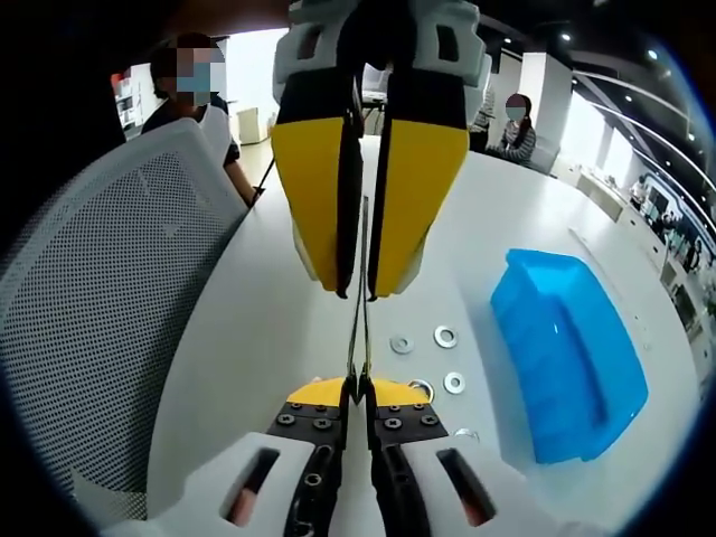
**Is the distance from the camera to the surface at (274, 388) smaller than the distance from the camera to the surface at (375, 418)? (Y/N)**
N

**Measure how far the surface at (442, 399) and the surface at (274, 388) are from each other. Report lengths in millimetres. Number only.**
105

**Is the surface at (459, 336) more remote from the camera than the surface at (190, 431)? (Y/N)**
Y

